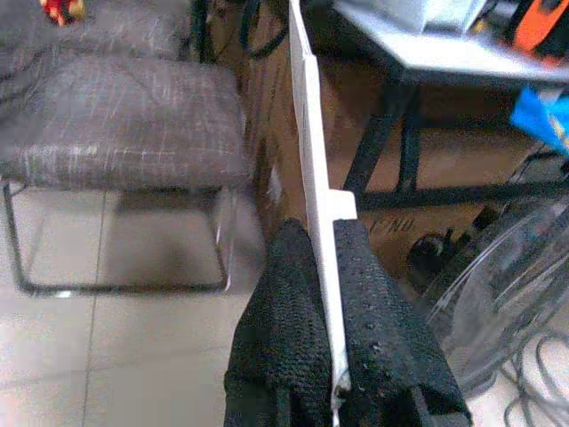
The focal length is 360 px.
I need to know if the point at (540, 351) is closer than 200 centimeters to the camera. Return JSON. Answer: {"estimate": true}
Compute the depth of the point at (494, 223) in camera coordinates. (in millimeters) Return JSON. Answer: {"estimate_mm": 537}
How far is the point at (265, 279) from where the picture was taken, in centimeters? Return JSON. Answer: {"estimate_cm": 7.2}
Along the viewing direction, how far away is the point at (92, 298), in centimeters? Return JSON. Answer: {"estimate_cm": 84.0}
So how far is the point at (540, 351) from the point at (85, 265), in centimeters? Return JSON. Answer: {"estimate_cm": 123.7}
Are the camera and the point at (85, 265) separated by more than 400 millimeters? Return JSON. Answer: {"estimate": true}
